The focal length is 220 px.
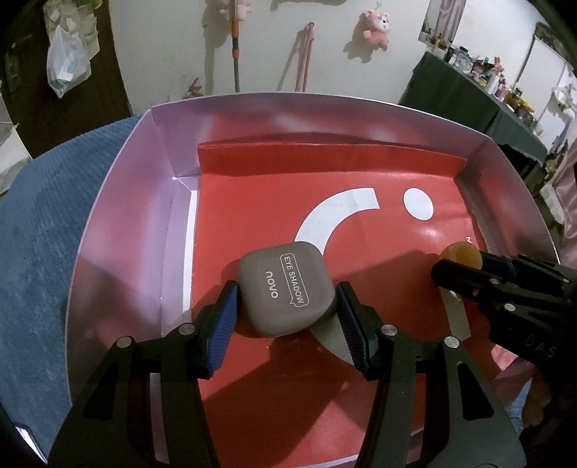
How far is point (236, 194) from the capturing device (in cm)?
15.7

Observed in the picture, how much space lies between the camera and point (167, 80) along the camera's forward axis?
0.93m

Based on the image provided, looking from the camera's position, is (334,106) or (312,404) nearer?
(312,404)

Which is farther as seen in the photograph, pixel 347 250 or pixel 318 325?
pixel 347 250

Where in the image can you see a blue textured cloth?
(47, 223)

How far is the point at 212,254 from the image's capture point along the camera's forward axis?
135mm

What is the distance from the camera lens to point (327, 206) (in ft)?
0.52

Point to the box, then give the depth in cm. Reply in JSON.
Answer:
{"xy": [252, 172], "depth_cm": 16.5}

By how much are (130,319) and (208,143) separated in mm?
123

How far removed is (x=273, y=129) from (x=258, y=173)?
38 mm

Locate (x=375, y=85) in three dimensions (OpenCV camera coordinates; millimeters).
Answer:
(583, -938, 1141)

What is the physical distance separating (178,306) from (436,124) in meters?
0.24

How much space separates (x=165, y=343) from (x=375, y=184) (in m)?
0.18

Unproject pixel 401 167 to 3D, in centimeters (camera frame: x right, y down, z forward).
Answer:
(10.5, -5.7, 17.7)

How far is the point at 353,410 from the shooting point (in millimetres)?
91

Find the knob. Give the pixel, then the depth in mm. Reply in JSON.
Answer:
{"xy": [463, 253], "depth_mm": 124}

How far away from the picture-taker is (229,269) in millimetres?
131

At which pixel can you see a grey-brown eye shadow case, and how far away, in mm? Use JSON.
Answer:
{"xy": [284, 289], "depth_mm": 107}

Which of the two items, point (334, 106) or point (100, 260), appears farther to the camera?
point (334, 106)

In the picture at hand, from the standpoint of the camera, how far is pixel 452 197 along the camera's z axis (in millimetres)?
178

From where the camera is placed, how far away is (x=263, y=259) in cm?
11.7
